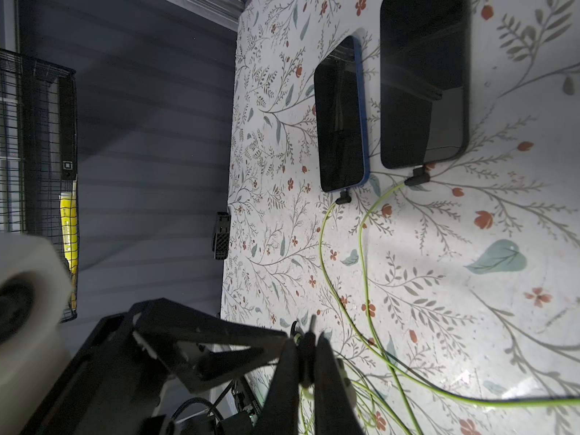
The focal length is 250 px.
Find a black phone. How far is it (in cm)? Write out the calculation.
Pixel: (339, 84)
Edges: (336, 47), (346, 188)
Size in the image = sqrt((346 - 336)^2 + (188 - 47)^2) = 141 px
Real size: about 14.6 cm
Depth = focal length * real size / size in the image = 250 * 14.6 / 141 = 25.9 cm
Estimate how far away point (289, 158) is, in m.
0.36
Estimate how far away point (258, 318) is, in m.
0.44
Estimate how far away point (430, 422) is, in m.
0.19
